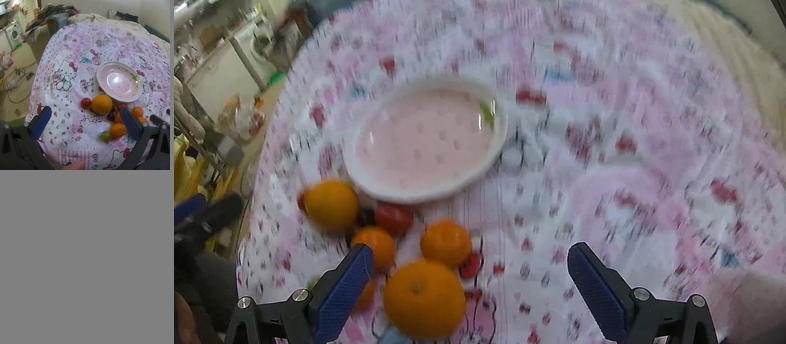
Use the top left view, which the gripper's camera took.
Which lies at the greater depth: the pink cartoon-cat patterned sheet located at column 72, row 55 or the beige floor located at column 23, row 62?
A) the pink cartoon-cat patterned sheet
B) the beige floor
B) the beige floor
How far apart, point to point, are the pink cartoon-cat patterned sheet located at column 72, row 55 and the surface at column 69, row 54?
14 millimeters
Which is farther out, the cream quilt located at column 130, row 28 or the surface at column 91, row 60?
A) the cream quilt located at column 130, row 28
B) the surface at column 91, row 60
A) the cream quilt located at column 130, row 28
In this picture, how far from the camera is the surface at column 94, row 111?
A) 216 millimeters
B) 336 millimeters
A) 216 millimeters
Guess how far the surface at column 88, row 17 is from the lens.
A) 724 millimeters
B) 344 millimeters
A) 724 millimeters
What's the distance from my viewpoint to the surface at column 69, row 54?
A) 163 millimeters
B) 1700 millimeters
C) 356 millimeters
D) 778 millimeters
C) 356 millimeters
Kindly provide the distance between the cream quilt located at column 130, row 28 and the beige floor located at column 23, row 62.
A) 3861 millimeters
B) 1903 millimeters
B) 1903 millimeters
